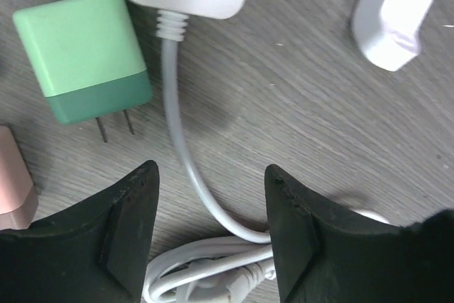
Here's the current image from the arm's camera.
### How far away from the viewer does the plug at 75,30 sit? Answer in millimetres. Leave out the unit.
112

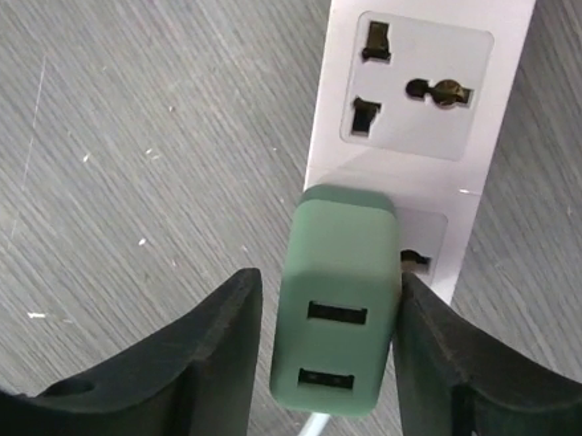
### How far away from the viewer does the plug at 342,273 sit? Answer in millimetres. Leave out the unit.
121

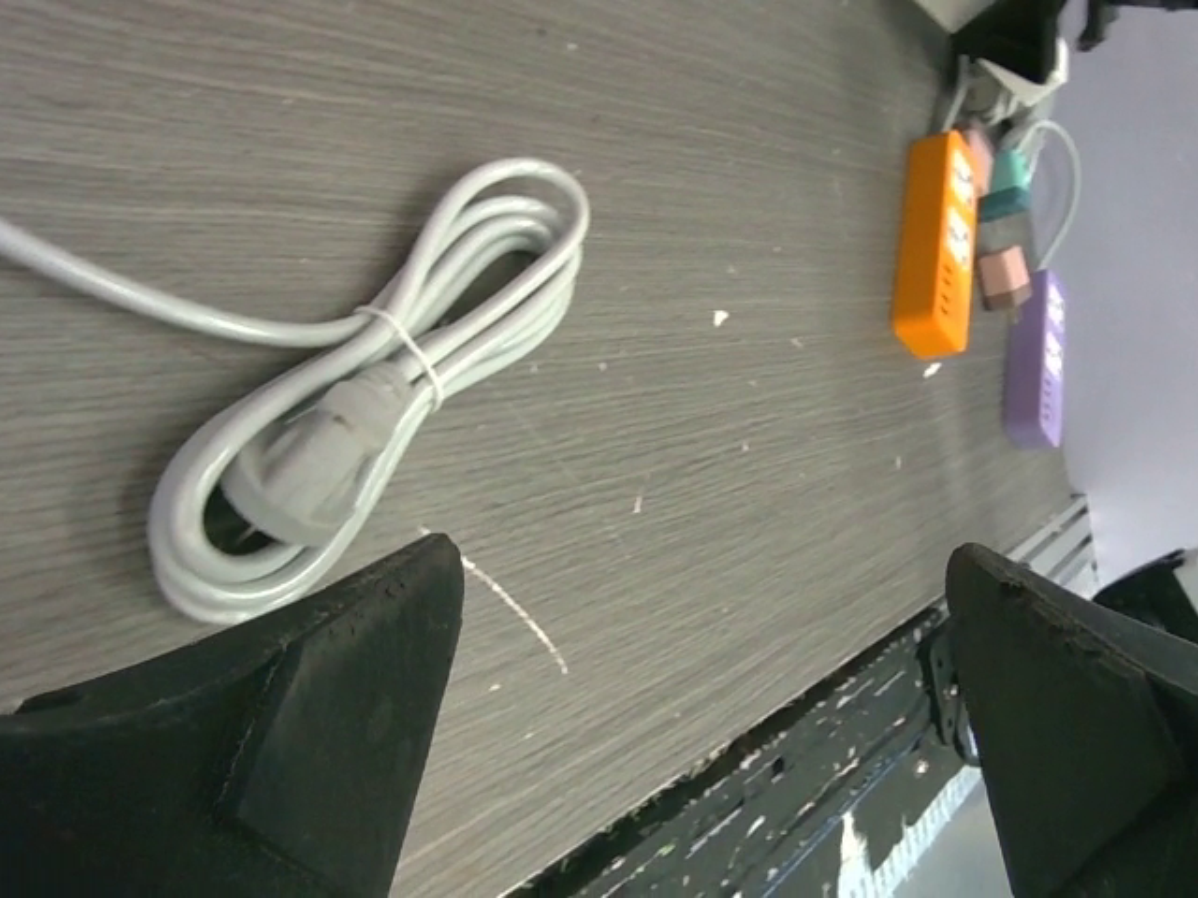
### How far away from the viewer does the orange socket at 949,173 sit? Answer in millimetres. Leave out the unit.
542

